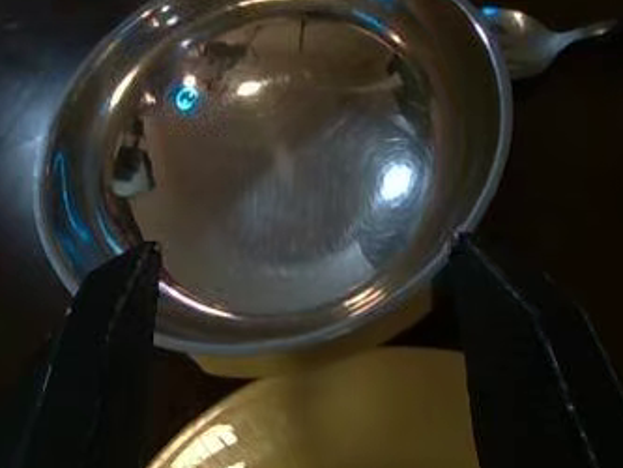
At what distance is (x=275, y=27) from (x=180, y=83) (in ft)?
0.143

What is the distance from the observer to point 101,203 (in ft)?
0.868

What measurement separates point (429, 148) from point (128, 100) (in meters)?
0.114

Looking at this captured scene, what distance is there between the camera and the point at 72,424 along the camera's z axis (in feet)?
0.229

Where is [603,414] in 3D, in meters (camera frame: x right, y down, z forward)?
(0.027, 0.016, 0.074)

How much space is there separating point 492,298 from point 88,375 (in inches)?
1.90

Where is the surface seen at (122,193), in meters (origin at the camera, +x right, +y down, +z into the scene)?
(-0.068, -0.014, 0.267)

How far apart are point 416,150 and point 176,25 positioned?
0.353 ft

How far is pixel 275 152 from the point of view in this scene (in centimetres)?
27.6

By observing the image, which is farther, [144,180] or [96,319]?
[144,180]

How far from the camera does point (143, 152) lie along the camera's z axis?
10.84 inches

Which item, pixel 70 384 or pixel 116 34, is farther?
pixel 116 34

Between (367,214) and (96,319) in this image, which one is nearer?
(96,319)

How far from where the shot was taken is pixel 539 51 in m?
0.308

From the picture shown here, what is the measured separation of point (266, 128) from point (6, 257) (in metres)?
0.146

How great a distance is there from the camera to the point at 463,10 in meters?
0.256

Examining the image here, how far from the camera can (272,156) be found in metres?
0.275

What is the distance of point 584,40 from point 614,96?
0.029 metres

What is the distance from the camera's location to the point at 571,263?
0.904 ft

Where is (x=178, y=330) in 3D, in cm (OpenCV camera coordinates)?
(-4.0, 2.9, 22.9)

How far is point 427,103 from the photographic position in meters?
0.265
